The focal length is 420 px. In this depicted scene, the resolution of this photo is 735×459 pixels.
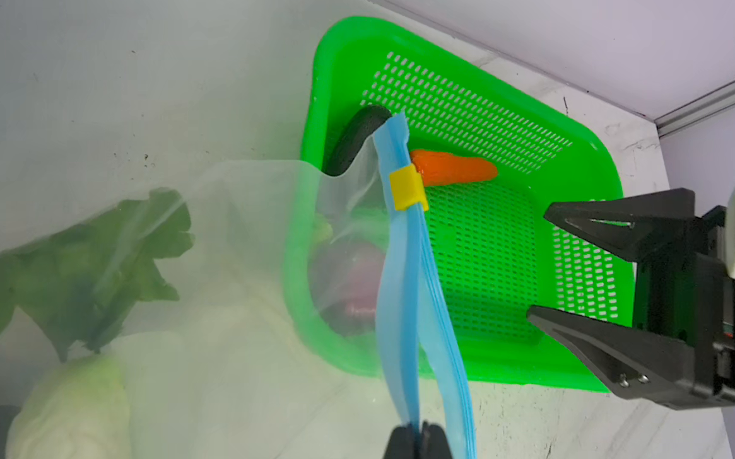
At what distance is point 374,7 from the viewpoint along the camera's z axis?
0.486 meters

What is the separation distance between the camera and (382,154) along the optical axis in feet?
0.467

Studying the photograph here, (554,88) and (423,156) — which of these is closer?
(423,156)

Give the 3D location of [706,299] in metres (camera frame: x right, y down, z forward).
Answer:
(0.175, 0.034, 0.201)

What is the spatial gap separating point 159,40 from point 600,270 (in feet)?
1.561

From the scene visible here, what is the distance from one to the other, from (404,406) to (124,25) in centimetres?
37.7

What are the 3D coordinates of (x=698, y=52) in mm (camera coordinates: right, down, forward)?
(508, -254, 585)

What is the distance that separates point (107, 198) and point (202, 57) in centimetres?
13.6

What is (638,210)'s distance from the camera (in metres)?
0.232

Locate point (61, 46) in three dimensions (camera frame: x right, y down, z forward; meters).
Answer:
(-0.220, -0.126, 0.336)

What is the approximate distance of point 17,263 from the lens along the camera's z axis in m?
0.294

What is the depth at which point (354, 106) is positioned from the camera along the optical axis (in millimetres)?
414

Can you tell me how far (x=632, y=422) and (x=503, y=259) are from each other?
10.77 inches

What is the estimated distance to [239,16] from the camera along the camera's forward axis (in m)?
0.405

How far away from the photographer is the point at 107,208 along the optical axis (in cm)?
32.4

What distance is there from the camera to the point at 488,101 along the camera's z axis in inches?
16.16

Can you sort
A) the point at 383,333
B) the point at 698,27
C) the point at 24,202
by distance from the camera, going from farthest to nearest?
the point at 698,27 → the point at 24,202 → the point at 383,333

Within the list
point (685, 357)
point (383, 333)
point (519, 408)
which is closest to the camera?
point (383, 333)

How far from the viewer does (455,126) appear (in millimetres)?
446

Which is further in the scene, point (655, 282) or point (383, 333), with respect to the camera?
point (655, 282)

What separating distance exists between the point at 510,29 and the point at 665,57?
269 mm

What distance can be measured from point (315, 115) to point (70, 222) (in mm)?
177

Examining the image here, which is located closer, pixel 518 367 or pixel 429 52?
pixel 518 367
